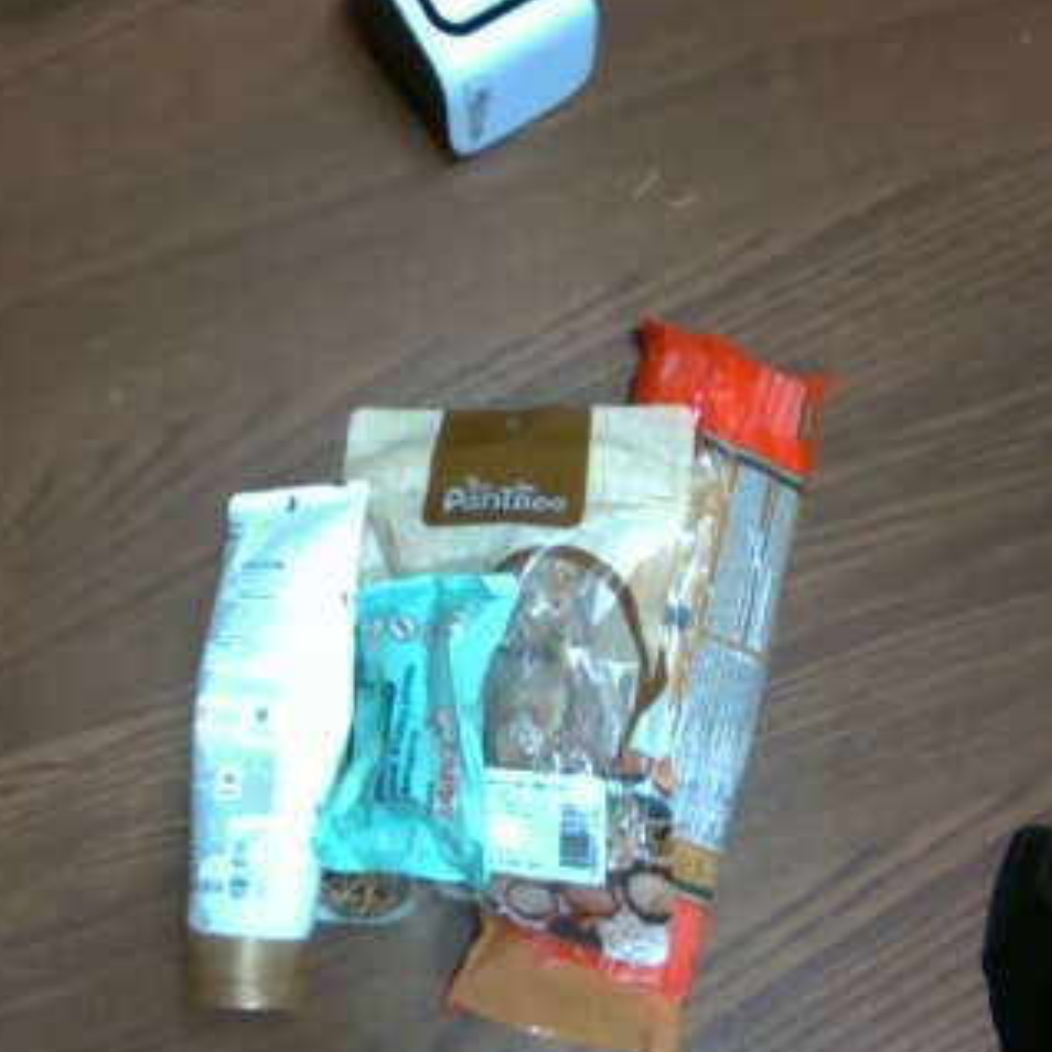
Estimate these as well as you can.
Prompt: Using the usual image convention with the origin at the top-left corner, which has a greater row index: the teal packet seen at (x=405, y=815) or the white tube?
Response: the teal packet

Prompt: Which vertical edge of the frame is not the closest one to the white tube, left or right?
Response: right

